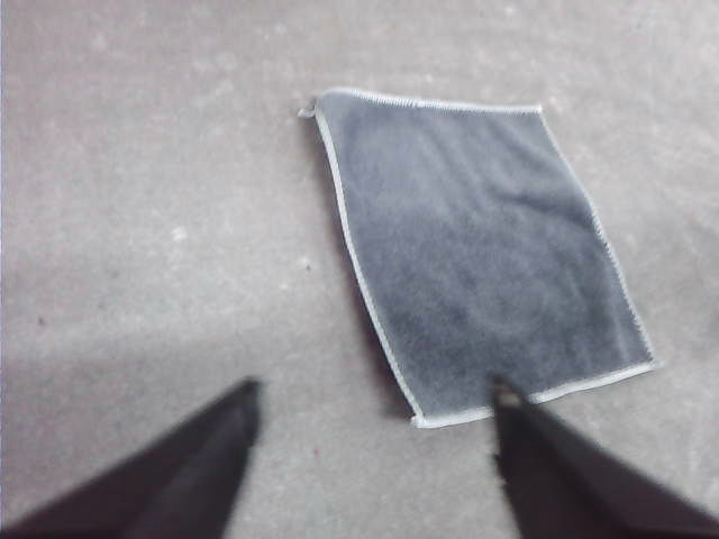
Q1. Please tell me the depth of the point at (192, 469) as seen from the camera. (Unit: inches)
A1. approx. 3.3in

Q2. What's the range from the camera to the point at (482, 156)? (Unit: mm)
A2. approx. 430mm

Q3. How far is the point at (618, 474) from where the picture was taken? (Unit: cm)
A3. approx. 8.2cm

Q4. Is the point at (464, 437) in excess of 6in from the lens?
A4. yes

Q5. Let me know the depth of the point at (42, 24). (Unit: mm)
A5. approx. 346mm

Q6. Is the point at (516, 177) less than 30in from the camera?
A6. yes

